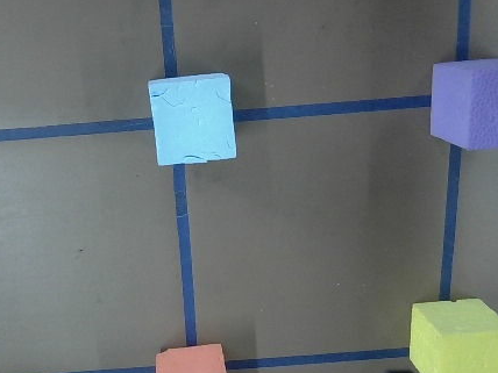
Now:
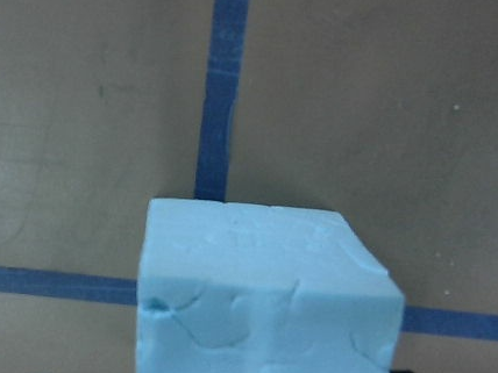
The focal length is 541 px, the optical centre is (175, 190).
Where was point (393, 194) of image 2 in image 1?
[242, 62]
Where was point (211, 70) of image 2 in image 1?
[162, 26]
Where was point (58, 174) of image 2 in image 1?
[111, 78]
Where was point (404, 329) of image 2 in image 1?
[262, 119]
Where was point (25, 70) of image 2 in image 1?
[93, 38]
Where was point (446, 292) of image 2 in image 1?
[274, 99]
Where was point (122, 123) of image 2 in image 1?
[133, 53]
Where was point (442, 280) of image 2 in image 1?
[271, 94]
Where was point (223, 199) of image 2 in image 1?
[177, 76]
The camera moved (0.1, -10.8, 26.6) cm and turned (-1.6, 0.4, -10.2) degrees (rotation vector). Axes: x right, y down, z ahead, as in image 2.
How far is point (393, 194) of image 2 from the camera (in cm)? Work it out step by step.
Same point in image 1: (242, 62)
Lens distortion: small
With the camera's turn undone = (242, 62) rotated by (1.6, -0.4, 10.2) degrees = (262, 60)
Shift in y = 60 - 194 = -134 px
Pixels from centre = 60 - 190 = -130 px
Depth = (focal length · move down - pixels from centre · move ahead) / shift = (541 · (-10.8) - (-130) · 26.6) / (-134) = (-5842.8 - (-3458)) / (-134) = -2384.8 / (-134) = 17.8 cm
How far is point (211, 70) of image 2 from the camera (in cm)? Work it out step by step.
Same point in image 1: (162, 26)
Lens distortion: small
With the camera's turn undone = (162, 26) rotated by (1.6, -0.4, 10.2) degrees = (189, 9)
Shift in y = 9 - 70 = -61 px
Pixels from centre = 9 - 190 = -181 px
Depth = (focal length · move down - pixels from centre · move ahead) / shift = (541 · (-10.8) - (-181) · 26.6) / (-61) = (-5842.8 - (-4814.6)) / (-61) = -1028.2 / (-61) = 16.9 cm
